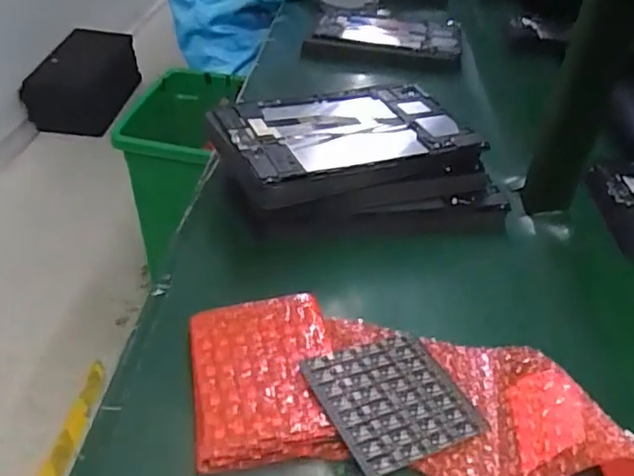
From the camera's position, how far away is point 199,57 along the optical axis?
132.4 cm

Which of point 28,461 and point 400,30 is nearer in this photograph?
point 400,30

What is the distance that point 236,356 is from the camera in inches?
16.73

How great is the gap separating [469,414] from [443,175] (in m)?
0.24

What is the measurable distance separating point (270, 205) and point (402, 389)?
0.631 feet

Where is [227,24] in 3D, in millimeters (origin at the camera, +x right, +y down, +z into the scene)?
(-186, -446, 1213)

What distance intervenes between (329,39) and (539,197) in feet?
1.42

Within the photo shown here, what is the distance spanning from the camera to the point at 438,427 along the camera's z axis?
0.40 metres

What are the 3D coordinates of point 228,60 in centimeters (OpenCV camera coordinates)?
(-19.2, -38.6, 126.4)

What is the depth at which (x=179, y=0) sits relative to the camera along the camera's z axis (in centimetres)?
135.2

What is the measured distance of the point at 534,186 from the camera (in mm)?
639

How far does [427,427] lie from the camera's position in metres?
0.39

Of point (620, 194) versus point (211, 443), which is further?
point (620, 194)

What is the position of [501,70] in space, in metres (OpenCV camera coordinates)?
(0.297, -0.268, 0.916)

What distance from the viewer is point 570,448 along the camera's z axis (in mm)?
347

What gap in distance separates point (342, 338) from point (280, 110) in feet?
0.83

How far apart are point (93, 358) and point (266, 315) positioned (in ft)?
3.04

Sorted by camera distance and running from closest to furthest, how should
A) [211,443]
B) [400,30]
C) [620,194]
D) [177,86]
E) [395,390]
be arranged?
[211,443]
[395,390]
[620,194]
[400,30]
[177,86]

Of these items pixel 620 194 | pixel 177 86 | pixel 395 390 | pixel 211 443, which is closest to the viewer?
pixel 211 443

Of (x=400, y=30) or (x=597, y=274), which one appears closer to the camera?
(x=597, y=274)

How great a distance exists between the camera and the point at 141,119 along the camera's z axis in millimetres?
1136

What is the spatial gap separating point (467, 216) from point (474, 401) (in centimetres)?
20.7

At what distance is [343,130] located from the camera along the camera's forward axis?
57.3 centimetres
